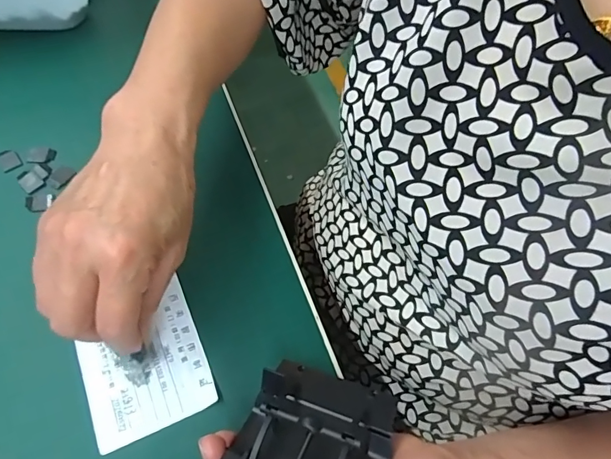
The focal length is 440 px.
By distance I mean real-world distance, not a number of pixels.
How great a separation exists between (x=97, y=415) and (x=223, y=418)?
72mm

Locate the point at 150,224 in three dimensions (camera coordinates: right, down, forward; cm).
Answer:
(-7.8, -0.2, 22.0)

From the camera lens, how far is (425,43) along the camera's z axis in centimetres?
20.5

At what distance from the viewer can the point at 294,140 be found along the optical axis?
1.276m

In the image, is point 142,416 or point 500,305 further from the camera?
point 142,416

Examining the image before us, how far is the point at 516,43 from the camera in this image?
0.183 m

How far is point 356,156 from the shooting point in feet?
0.829

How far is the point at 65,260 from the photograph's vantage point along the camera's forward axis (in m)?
0.212

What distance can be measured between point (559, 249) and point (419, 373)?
15.0 centimetres

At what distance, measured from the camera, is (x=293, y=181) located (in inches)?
49.22

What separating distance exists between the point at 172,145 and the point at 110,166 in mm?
35

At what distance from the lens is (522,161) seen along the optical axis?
0.185 metres

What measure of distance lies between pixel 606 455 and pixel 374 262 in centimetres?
16.6

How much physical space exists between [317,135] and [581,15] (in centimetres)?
115.0

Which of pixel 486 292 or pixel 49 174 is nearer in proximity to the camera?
pixel 486 292

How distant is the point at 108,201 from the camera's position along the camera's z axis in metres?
0.219

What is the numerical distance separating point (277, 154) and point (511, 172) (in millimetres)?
1108

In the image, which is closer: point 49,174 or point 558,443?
point 558,443

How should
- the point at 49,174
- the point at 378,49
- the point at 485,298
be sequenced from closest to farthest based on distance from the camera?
the point at 485,298 < the point at 378,49 < the point at 49,174

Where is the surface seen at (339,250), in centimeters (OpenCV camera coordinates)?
(2.6, 1.6, 33.3)

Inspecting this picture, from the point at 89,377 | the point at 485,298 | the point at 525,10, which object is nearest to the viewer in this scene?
the point at 525,10

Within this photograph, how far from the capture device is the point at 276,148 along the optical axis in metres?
1.269

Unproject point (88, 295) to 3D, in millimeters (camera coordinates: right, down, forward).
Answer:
(-108, 33, 217)
